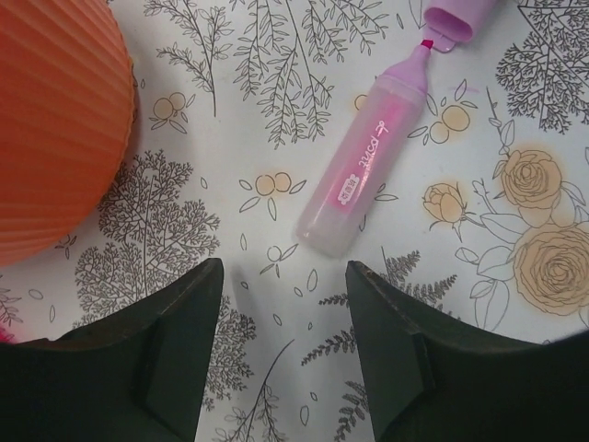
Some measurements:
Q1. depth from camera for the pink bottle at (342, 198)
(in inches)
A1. I'd estimate 6 inches.

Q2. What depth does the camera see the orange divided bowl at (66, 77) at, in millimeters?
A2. Roughly 108 millimeters from the viewpoint.

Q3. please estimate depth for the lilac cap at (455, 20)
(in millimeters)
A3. Depth: 155 millimeters.

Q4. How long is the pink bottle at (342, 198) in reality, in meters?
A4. Probably 0.11 meters.

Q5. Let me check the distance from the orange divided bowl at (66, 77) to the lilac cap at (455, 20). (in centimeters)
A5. Roughly 15 centimeters in a straight line.

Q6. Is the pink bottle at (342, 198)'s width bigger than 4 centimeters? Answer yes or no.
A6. No.

